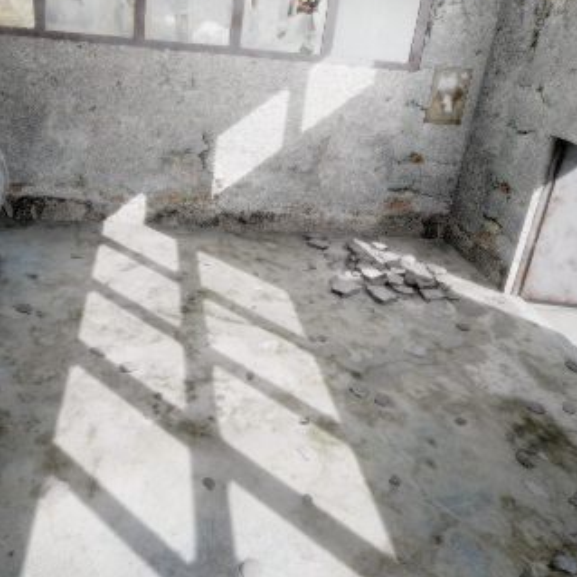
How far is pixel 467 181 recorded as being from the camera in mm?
8974

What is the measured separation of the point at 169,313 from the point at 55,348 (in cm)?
132

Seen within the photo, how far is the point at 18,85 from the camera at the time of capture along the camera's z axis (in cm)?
719

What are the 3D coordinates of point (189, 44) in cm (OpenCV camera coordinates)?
(-137, -337, 743)

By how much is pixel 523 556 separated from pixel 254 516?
187 centimetres

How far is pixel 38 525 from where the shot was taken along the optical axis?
398cm

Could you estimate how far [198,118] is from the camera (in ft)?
26.0

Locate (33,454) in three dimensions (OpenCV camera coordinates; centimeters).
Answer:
(-196, 123, 446)

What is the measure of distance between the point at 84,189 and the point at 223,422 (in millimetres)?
4598

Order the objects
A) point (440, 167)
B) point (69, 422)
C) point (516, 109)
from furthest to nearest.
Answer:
point (440, 167) > point (516, 109) > point (69, 422)

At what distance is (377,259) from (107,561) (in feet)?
18.8

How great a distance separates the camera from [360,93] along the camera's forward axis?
8239mm

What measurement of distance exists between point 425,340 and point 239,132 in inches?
151

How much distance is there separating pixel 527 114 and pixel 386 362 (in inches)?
152

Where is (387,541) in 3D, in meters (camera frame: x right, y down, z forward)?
(0.65, 1.69, 4.40)

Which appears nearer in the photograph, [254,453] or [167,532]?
[167,532]

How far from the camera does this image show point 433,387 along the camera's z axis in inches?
239

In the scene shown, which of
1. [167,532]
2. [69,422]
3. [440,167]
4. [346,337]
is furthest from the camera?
[440,167]

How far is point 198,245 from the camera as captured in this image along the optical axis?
8.17 metres

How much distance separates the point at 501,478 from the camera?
5.14 meters

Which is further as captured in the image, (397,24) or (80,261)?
(397,24)

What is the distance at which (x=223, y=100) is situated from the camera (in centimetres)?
787

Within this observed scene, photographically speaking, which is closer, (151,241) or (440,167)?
(151,241)
